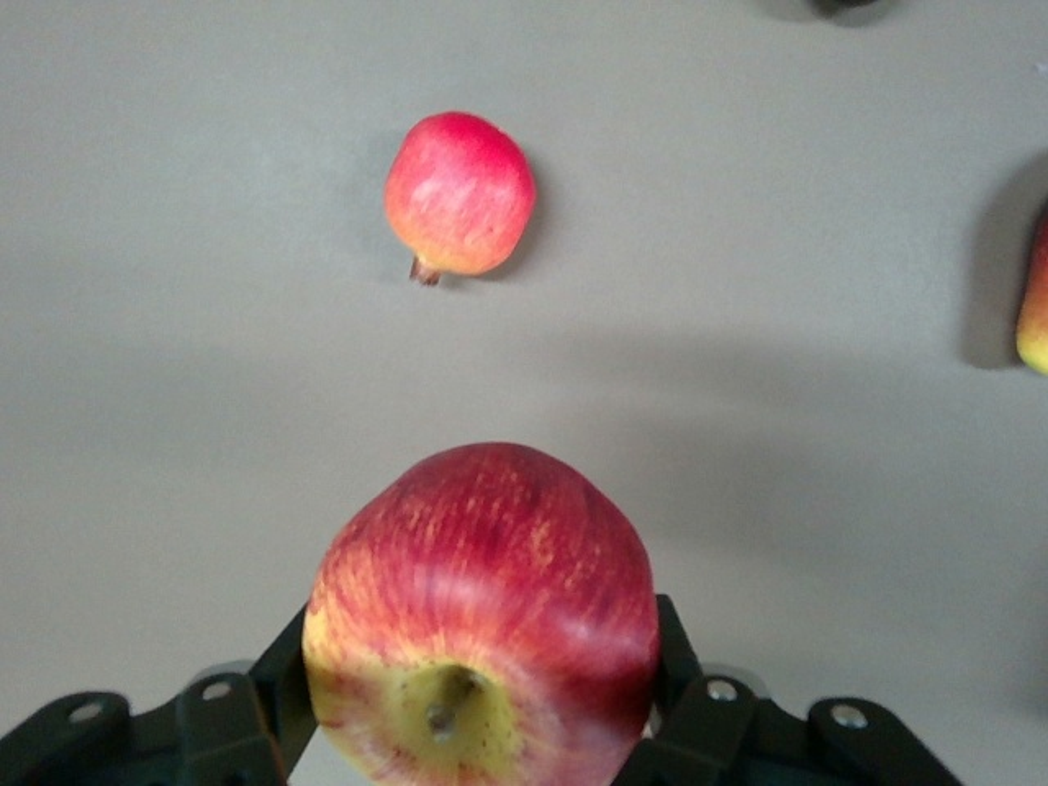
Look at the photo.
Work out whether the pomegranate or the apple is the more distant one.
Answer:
pomegranate
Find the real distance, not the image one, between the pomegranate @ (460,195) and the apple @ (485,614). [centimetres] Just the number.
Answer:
23.6
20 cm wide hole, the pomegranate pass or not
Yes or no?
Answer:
yes
